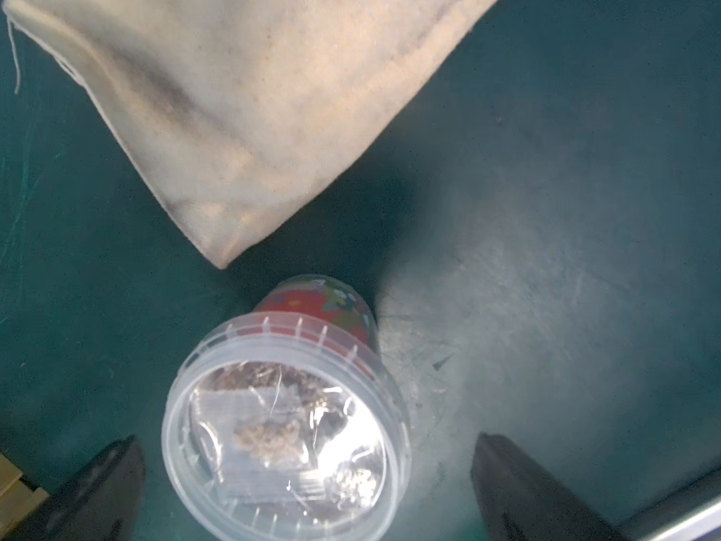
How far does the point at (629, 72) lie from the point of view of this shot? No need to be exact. About 132 millimeters
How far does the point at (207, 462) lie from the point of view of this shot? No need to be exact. About 103 millimeters
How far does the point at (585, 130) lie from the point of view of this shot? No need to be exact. About 137 millimeters
